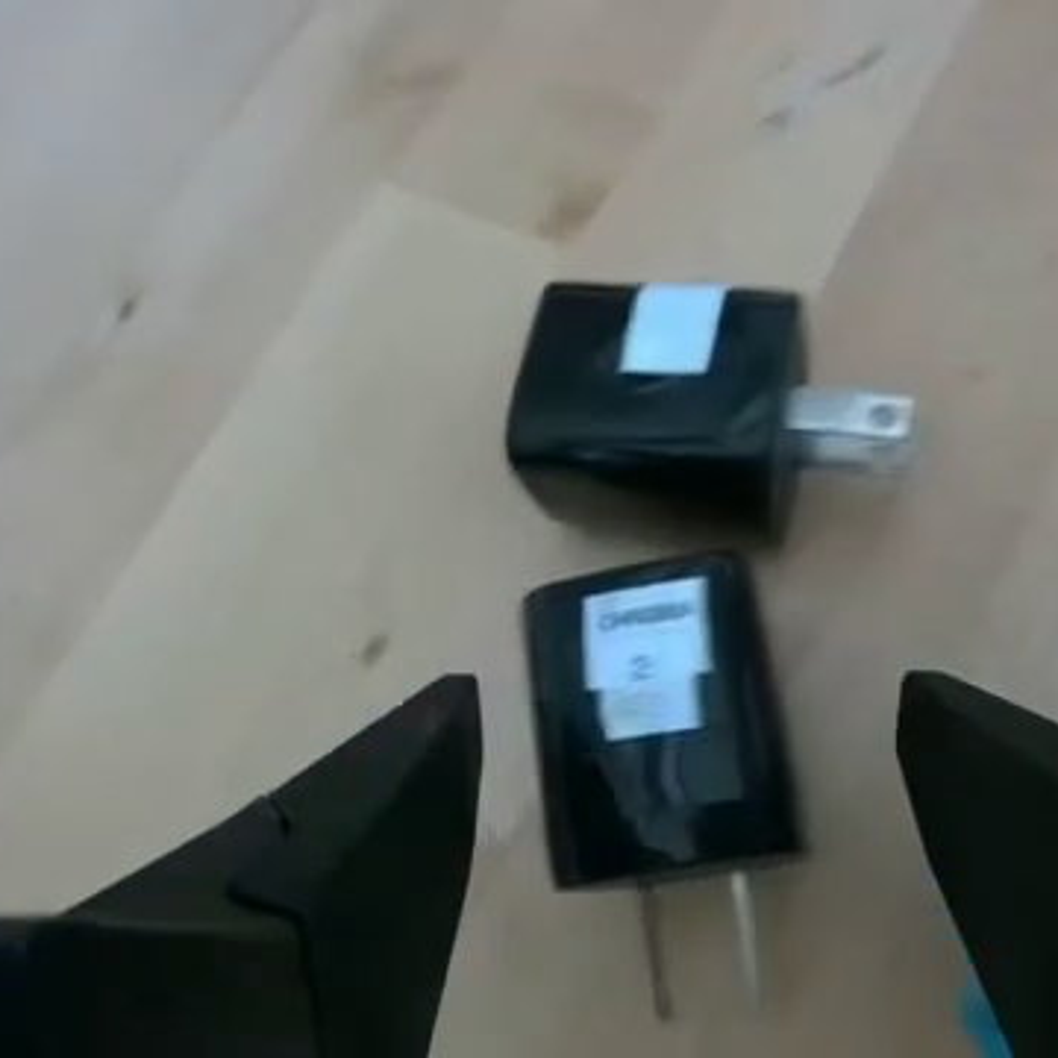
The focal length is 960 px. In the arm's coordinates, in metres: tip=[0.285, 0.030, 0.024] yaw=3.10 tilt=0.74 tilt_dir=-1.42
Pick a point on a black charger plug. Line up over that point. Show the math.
Black charger plug: pixel (665, 774)
Going straight down, the gripper lands at: (690, 712)
Gap right in the image ≈ -0.004 m
Gap up in the image ≈ -0.007 m
Image right, in the arm's axes = (cos(yaw), sin(yaw)) = (cos(3.10), sin(3.10)) = (-0.999, 0.042)
Image up, in the arm's axes = (-sin(yaw), cos(yaw)) = (-0.042, -0.999)
Move = gap right * image right + gap up * image up = -0.004 * (-0.999, 0.042) + (-0.007) * (-0.042, -0.999) = (0.004, 0.007) m
New position = tip + move = (0.285, 0.030) + (0.004, 0.007) = (0.289, 0.037) m
Length of the move = sqrt(0.004^2 + 0.007^2) = 0.008 m
Lined up already (within 0.02 m)? 0.008 < 0.02, so yes
